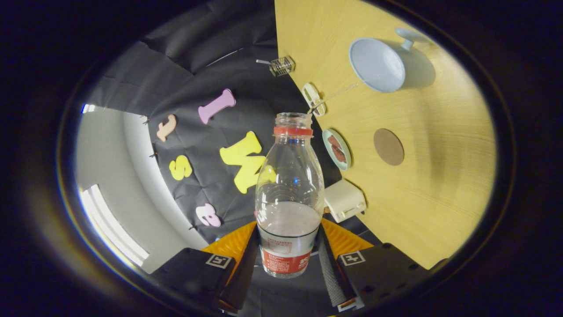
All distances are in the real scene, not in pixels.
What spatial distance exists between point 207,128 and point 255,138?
33.7 centimetres

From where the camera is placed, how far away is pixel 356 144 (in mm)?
429

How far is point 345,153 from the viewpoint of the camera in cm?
50.6

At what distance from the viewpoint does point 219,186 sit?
33.22 inches

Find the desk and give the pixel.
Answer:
(440, 175)

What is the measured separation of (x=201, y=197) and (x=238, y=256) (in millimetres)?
990

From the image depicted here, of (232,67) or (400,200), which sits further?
(232,67)

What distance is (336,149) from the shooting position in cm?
57.7

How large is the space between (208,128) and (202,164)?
0.28 metres

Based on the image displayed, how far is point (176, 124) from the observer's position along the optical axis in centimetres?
76.7

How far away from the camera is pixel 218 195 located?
0.85m

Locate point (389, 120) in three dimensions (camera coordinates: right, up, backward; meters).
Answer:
(0.225, 0.097, -0.231)

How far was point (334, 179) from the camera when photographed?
822 mm

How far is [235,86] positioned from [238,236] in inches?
36.74

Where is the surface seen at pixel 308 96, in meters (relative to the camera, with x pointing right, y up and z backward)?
(0.096, 0.303, -0.530)

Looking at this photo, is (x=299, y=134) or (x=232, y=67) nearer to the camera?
(x=299, y=134)

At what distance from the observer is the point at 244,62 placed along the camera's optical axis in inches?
27.85

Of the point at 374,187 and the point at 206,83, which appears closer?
the point at 374,187
